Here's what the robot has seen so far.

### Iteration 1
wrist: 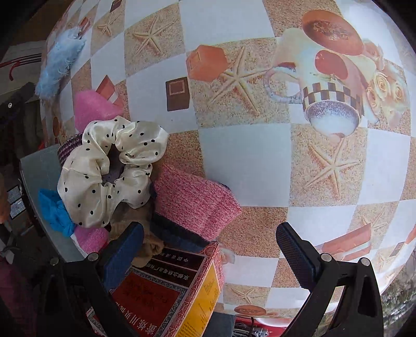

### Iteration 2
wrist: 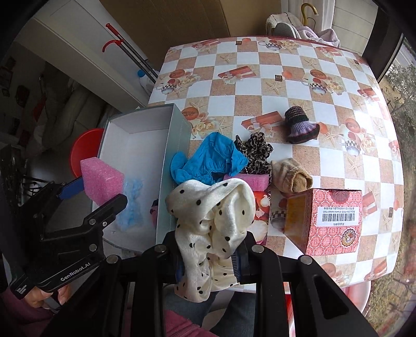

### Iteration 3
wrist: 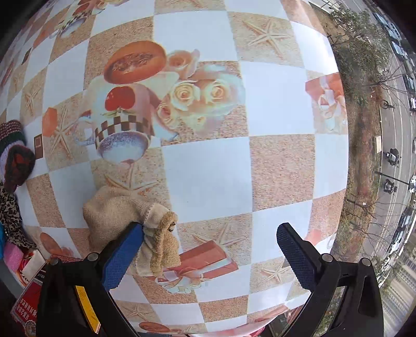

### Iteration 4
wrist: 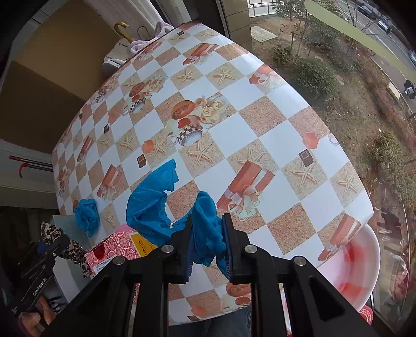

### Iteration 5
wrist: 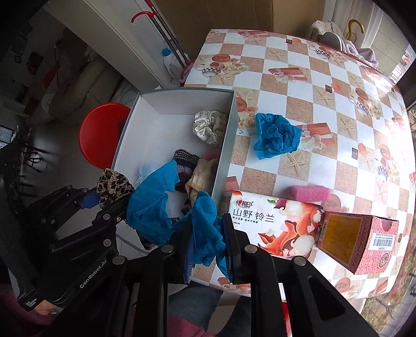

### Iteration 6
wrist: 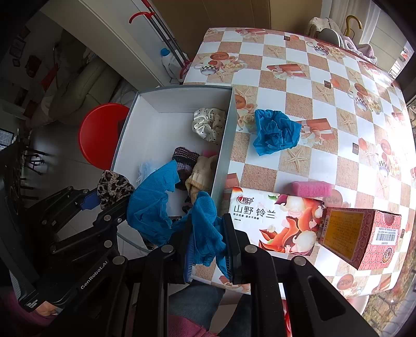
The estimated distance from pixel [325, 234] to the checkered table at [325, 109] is 27.1 centimeters.
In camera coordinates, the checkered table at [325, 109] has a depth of 27.3 centimeters.
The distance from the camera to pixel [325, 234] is 22.8 centimeters.
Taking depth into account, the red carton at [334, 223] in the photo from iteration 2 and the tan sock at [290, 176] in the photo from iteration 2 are 12.3 centimeters apart.
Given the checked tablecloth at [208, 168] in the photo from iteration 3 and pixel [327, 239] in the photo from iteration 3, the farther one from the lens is pixel [327, 239] in the photo from iteration 3.
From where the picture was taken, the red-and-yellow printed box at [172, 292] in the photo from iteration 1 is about 9.9 centimeters away.
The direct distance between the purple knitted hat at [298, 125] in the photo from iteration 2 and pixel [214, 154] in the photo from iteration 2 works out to 17.6 centimeters.
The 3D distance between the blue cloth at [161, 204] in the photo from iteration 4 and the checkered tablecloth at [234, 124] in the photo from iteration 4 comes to 19.8 centimeters.
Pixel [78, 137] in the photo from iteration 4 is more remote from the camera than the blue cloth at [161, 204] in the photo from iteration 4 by 25.5 centimeters.
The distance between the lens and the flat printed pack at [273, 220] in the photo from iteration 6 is 21.8 centimeters.
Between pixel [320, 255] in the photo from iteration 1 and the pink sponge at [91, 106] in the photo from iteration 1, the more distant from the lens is the pink sponge at [91, 106] in the photo from iteration 1.
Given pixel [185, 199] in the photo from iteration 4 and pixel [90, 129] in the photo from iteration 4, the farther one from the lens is pixel [90, 129] in the photo from iteration 4.
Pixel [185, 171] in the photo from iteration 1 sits 13.2 centimeters from the camera.
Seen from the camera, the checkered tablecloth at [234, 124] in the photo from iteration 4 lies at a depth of 27.2 centimeters.
